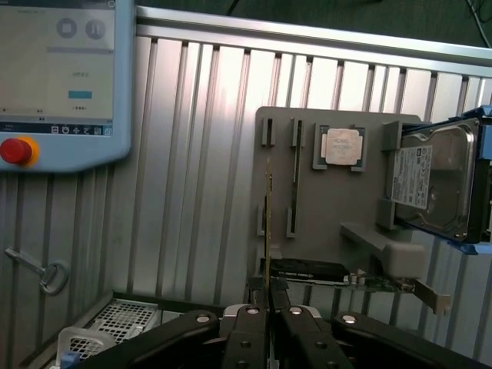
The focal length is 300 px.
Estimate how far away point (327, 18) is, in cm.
117.3
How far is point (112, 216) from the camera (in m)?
0.40
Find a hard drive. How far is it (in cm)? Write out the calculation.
Pixel: (438, 186)
Edge pixels: (437, 235), (439, 124)
Size in the image = √((439 - 437)² + (235 - 124)²) = 111 px
Physical size ≈ 10.3 cm
Distance = focal length · physical size / size in the image = 300 · 10.3 / 111 = 27.8 cm
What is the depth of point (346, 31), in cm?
37.8
